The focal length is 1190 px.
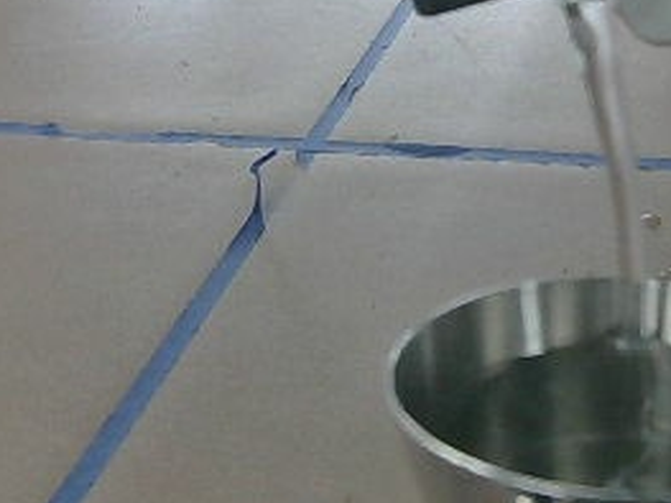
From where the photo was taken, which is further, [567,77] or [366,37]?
[366,37]

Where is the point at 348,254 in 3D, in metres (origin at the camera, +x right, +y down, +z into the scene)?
(0.005, 0.001, 0.488)

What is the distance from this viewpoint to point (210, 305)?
47.1cm

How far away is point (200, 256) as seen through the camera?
0.500 m

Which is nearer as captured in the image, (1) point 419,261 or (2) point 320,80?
(1) point 419,261

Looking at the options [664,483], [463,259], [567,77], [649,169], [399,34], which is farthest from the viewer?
[399,34]

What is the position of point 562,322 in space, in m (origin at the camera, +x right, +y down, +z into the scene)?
(0.035, 0.011, 0.184)

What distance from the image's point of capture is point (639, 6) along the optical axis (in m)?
0.161

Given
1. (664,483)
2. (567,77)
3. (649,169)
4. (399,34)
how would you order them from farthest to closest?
(399,34) > (567,77) > (649,169) > (664,483)

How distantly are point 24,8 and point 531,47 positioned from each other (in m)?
0.322

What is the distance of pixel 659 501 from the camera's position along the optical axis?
0.146m

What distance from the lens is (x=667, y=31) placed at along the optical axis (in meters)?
0.161

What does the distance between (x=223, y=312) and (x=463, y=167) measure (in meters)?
0.133

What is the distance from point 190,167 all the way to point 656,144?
21.5cm

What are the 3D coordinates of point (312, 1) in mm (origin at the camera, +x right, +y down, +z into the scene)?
(-14, -151, 718)

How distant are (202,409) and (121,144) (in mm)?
208

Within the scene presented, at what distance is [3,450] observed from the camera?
419mm

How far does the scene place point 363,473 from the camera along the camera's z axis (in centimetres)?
38.4

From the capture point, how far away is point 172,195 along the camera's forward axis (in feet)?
1.786

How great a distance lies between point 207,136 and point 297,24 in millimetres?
133

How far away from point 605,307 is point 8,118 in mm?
496

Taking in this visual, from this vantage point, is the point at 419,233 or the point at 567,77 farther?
the point at 567,77

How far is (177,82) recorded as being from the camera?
0.642 meters
